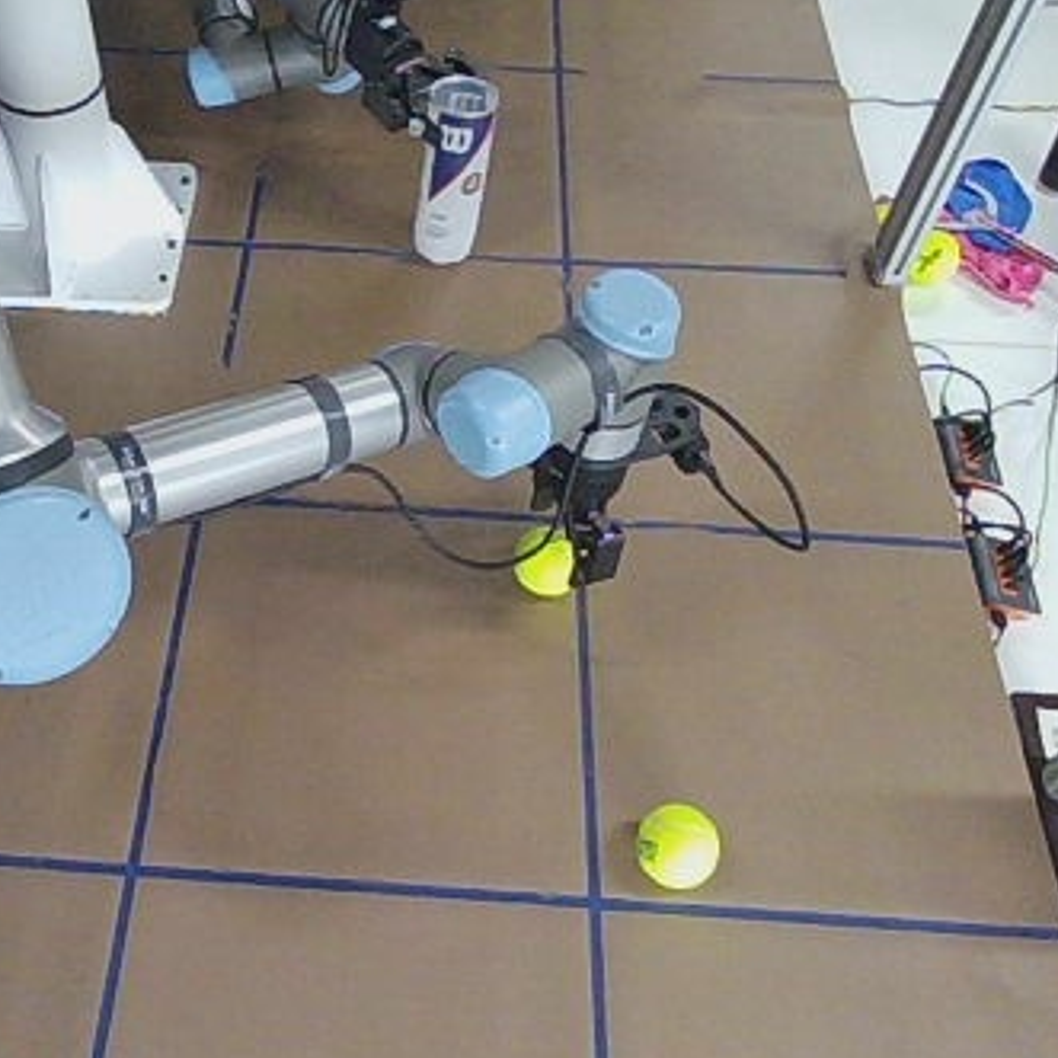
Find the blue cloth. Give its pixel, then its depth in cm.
(989, 199), 167.8 cm
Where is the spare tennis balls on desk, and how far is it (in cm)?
(941, 257), 154.6 cm
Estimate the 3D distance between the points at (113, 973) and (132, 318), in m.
0.759
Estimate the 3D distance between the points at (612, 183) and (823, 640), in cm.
70.6
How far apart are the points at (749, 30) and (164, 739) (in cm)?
139.8
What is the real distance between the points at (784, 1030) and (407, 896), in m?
0.320
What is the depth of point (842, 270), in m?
1.456
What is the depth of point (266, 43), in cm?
146.8
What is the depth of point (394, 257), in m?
1.475
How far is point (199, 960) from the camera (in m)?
0.980
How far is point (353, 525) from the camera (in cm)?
122.8
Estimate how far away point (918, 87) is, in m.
1.852
